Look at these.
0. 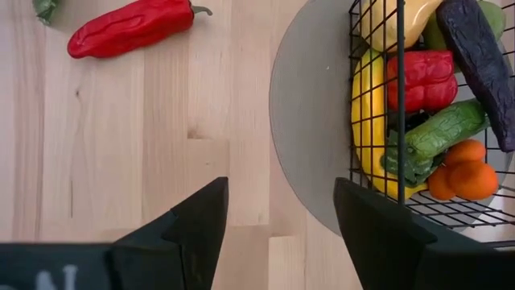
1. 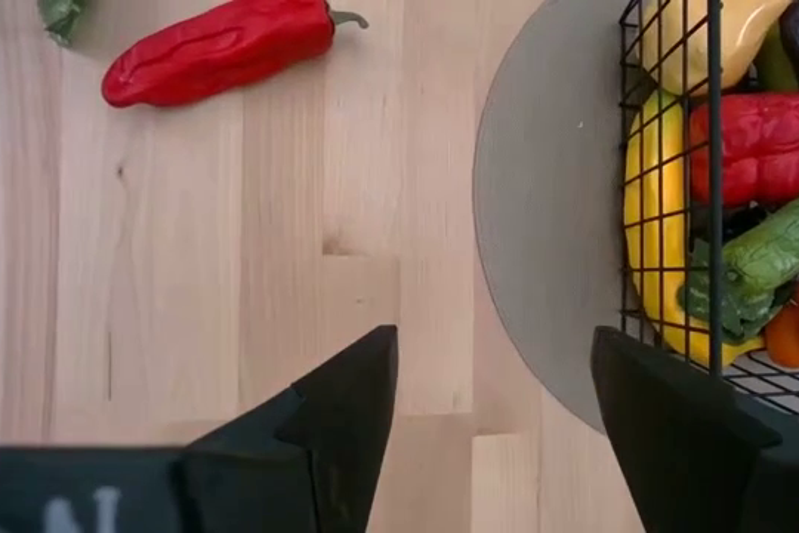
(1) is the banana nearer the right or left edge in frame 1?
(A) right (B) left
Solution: (A) right
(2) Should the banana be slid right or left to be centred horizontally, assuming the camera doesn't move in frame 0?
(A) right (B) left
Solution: (B) left
